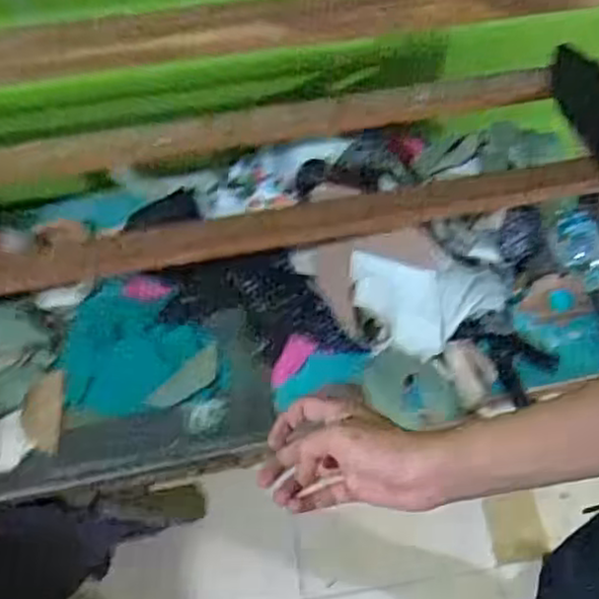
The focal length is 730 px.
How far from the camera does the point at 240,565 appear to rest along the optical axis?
1.531 m

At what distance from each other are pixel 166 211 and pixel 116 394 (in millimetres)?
324

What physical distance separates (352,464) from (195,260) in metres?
0.389

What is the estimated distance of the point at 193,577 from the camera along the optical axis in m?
1.537

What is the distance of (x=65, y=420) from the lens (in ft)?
3.202

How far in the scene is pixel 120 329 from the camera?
3.424 ft

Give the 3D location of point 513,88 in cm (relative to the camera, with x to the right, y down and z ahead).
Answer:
(27.0, -26.0, 93.0)

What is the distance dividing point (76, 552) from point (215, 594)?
298 millimetres

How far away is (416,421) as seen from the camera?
96.9 cm

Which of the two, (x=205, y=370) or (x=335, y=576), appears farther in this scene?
(x=335, y=576)

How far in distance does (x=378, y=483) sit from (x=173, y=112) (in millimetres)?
756

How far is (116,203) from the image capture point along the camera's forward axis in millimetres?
1200

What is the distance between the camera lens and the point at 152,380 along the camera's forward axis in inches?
39.42

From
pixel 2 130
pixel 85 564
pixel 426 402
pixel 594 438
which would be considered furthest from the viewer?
pixel 85 564

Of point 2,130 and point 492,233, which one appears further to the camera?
point 2,130

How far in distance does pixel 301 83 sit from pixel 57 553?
3.051 feet

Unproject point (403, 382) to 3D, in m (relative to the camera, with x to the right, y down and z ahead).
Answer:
(0.141, 0.113, 0.976)

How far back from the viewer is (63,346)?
1.036 m

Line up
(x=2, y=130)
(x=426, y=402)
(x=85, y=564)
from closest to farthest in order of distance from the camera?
1. (x=426, y=402)
2. (x=2, y=130)
3. (x=85, y=564)

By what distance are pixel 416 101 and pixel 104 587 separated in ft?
3.751

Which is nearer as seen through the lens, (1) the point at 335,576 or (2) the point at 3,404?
(2) the point at 3,404

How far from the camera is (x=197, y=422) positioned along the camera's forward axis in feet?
3.237

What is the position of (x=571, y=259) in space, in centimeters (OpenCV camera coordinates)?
(39.1, -5.9, 102.3)
